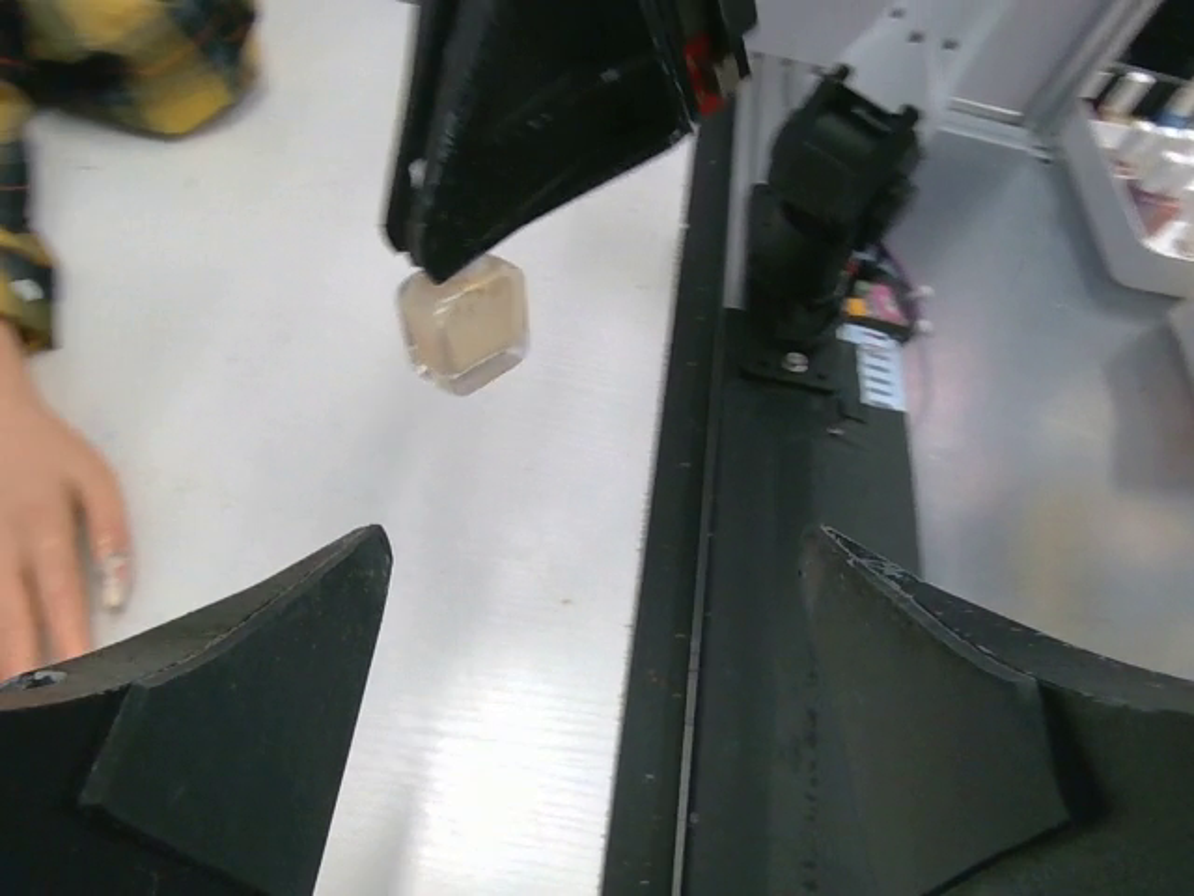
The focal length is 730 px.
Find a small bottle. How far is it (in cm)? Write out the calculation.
Position in the image: (467, 327)
Opposite edges: (405, 341), (527, 314)
Span in pixels = √((527 - 405)² + (341 - 314)²) = 125 px
Real span ≈ 3.7 cm
Distance = focal length · real span / span in pixels = 730 · 3.7 / 125 = 21.6 cm
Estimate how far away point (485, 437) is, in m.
0.433
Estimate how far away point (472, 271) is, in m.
0.197
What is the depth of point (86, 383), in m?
0.410
